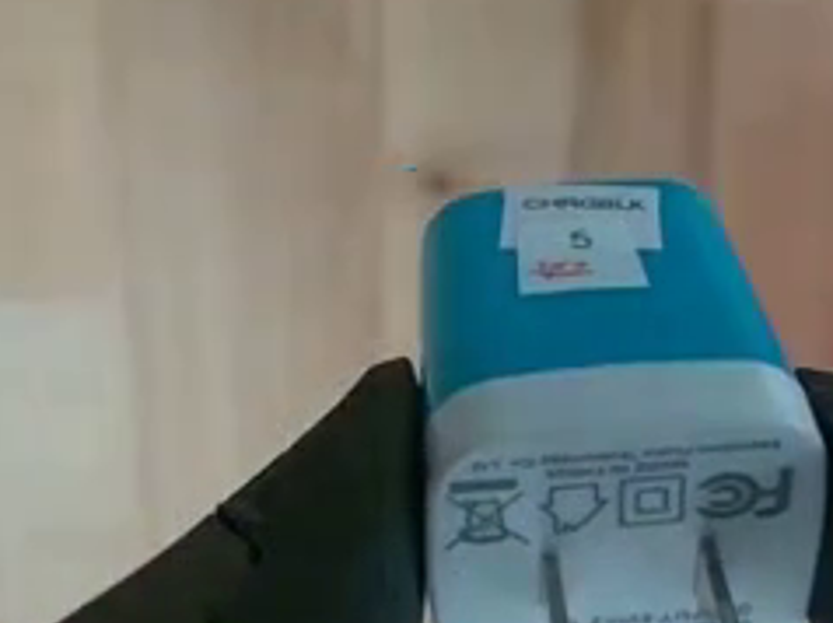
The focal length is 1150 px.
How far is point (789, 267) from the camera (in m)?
0.218
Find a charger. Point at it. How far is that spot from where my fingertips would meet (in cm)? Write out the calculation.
Where the fingertips would meet: at (634, 429), depth ≈ 10.9 cm
Charger: at (614, 435), depth ≈ 8.9 cm
Forward = object depth - fingertip depth = 8.9 - 10.9 = -2.0 cm
Right of the fingertips ≈ -0.4 cm
Down from the fingertips ≈ -0.3 cm
Straight-line distance = √(forward² + right² + down²) = √((-2.0)² + (-0.4)² + (-0.3)²) = 2.1 cm
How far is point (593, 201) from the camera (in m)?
0.116
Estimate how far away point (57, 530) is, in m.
0.211
